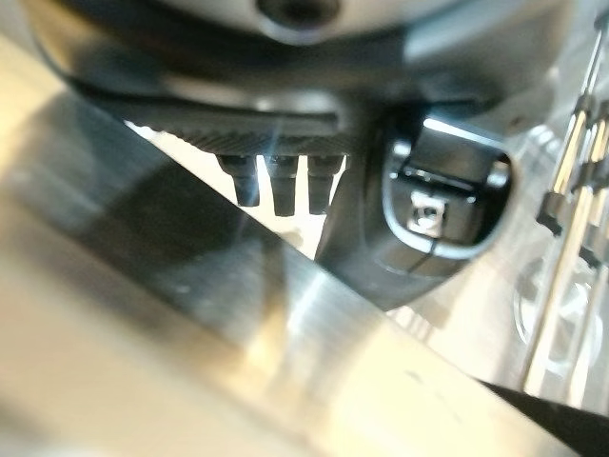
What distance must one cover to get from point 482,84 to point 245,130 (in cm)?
4.5

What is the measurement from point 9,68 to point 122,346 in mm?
84

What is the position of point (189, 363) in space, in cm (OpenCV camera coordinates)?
(-3.2, 3.1, 7.3)

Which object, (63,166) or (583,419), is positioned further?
(583,419)

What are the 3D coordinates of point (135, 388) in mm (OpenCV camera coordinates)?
(-42, 34, 67)

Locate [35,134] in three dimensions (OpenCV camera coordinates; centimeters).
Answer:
(-7.5, -2.8, 7.6)

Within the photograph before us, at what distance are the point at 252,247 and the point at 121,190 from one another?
3.9 cm

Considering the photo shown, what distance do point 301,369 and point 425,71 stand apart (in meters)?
0.077

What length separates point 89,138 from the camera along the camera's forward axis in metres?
0.081

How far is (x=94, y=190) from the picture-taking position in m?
0.077

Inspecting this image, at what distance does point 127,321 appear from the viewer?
71mm

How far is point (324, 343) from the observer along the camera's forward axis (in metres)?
0.089

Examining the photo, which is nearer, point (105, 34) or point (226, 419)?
point (105, 34)

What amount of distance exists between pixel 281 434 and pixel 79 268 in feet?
0.216

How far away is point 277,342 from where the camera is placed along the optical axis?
83mm

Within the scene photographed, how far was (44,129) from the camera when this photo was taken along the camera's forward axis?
3.04 inches

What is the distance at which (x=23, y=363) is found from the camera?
6.1 centimetres

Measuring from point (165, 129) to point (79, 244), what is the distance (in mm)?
38

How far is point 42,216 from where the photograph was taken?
7.1cm

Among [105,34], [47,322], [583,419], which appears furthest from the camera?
[583,419]

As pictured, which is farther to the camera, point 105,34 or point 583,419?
point 583,419

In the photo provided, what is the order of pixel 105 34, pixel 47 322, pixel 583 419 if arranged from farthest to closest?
1. pixel 583 419
2. pixel 47 322
3. pixel 105 34

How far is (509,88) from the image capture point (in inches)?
2.06
